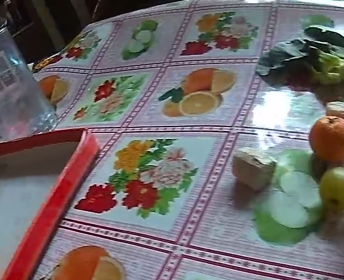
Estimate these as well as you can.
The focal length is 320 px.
Prompt: How far into the scene is the point at (244, 72), counting from the camera?
Response: ~347 millimetres.

Prompt: How far into the scene is the floral desk at (271, 22), counting from the camera?
Response: ~392 millimetres.

Prompt: How far into the scene is the green round fruit at (337, 188), counting from the camera?
Response: ~173 millimetres.

Prompt: How far into the scene is the point at (301, 238), counting from the camera?
Response: ~174 millimetres.

Prompt: How far into the scene is the point at (10, 99), counting from the camera?
Response: ~361 millimetres.

Prompt: How far into the scene is the point at (54, 198), counting from the camera?
Response: ~237 millimetres.

Prompt: Which is at a greater distance from the camera, the point at (37, 128) or the point at (87, 14)?
Response: The point at (87, 14).

